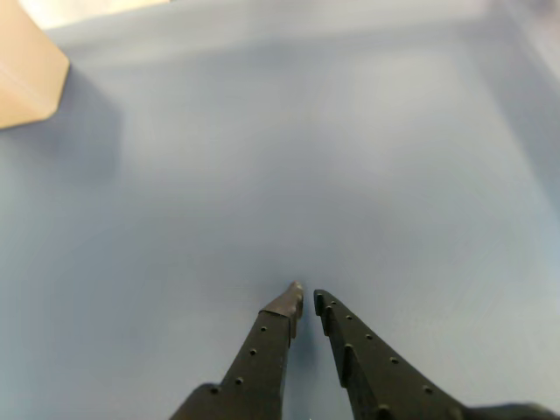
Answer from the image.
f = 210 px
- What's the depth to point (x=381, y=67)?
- About 5.9 inches.
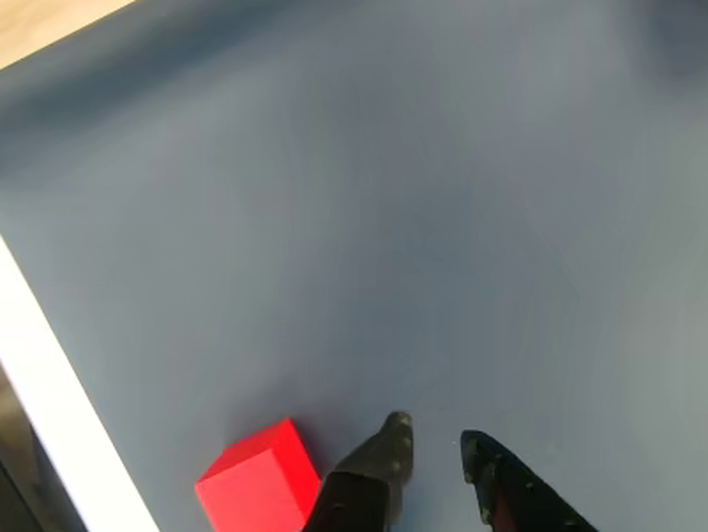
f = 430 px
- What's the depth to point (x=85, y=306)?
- About 7.5 inches.
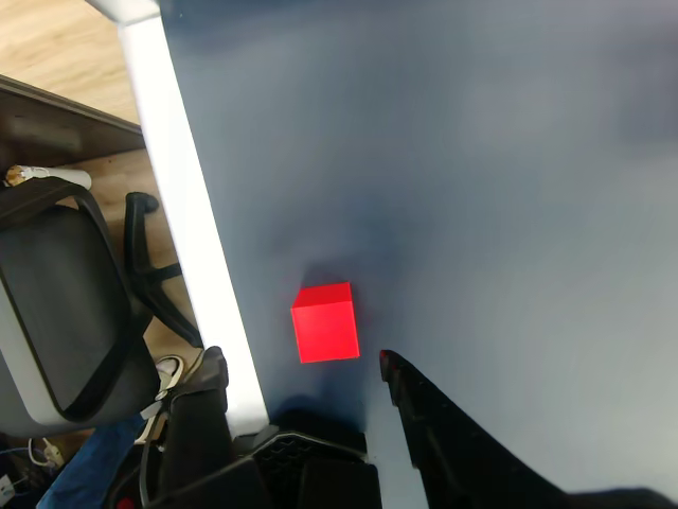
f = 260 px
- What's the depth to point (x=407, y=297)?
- About 6.8 inches.
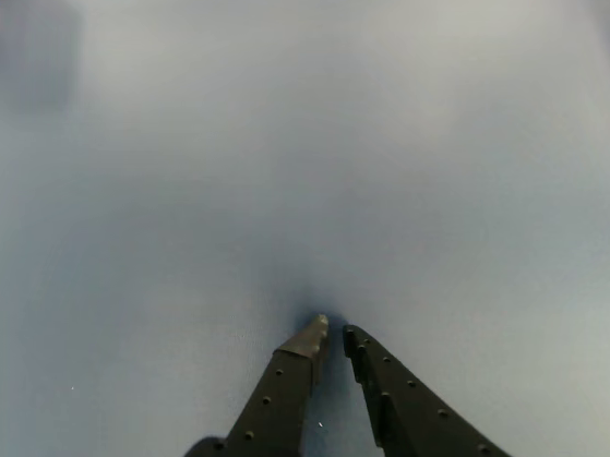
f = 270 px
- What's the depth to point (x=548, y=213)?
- About 5.2 inches.
